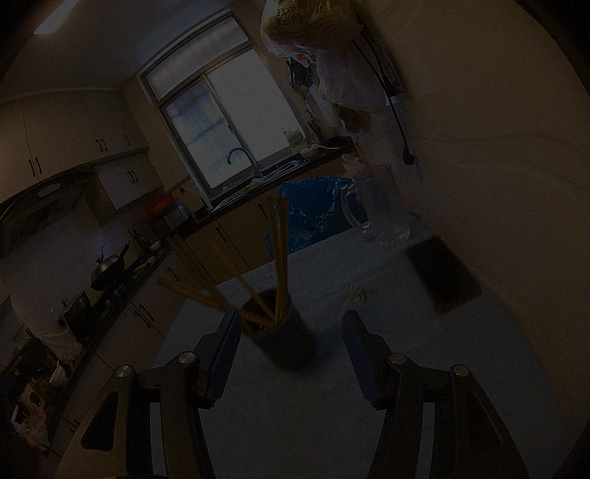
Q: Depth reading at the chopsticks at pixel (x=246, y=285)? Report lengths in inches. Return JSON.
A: {"answer_in": 12.5}
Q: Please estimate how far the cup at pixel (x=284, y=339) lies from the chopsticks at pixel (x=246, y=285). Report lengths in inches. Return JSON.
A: {"answer_in": 3.8}
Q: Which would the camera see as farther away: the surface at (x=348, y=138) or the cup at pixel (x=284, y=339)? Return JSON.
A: {"answer": "surface at (x=348, y=138)"}
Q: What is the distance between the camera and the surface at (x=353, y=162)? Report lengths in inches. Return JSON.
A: {"answer_in": 43.8}
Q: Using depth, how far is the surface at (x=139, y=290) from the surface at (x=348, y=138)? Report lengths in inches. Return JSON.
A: {"answer_in": 64.2}
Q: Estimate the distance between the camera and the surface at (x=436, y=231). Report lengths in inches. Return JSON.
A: {"answer_in": 24.2}
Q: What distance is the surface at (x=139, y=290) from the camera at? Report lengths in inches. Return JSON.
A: {"answer_in": 43.6}
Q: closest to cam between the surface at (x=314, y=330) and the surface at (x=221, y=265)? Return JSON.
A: {"answer": "surface at (x=314, y=330)"}
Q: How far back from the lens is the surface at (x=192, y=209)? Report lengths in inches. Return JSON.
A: {"answer_in": 82.0}
